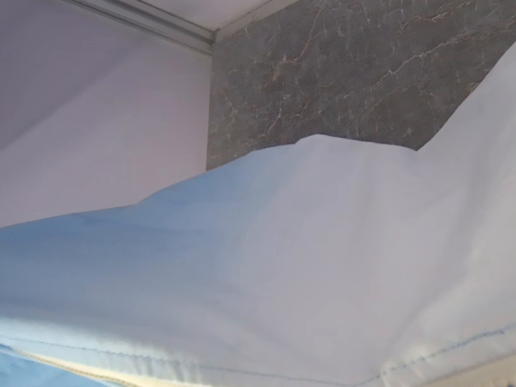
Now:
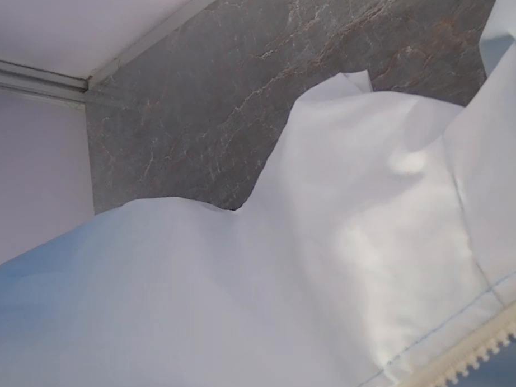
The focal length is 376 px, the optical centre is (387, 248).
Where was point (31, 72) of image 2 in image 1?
[169, 17]
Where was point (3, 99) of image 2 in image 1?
[142, 40]
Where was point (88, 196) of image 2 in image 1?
[202, 145]
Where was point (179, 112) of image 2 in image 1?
[319, 70]
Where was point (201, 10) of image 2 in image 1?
out of view
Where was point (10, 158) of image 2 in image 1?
[140, 98]
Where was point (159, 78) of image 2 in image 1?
[301, 34]
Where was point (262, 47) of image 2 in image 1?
[434, 9]
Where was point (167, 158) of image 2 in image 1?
[297, 115]
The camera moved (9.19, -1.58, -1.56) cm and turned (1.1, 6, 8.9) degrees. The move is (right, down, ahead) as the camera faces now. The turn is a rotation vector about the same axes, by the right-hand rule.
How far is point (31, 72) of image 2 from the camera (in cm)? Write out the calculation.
Same point in image 1: (169, 17)
Lens distortion: small, but non-square pixels can throw off triangulation
Estimated depth ≈ 56.7 cm
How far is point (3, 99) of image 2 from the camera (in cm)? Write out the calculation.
Same point in image 1: (142, 40)
Lens distortion: small, but non-square pixels can throw off triangulation
Estimated depth ≈ 55.6 cm
